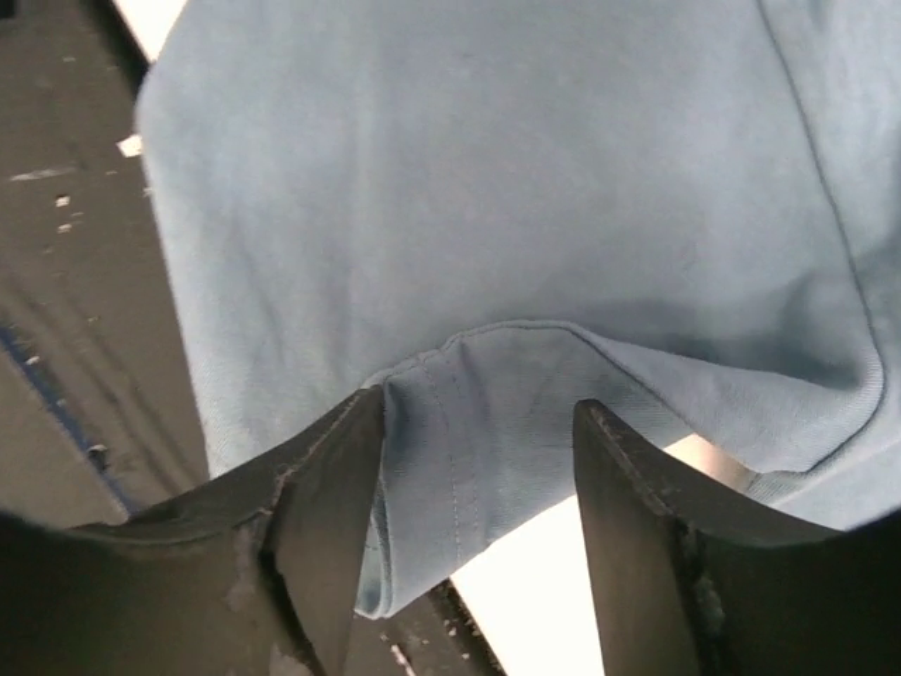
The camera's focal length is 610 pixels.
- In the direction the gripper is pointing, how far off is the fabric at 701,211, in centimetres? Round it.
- about 4 cm
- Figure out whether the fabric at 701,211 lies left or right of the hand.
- right
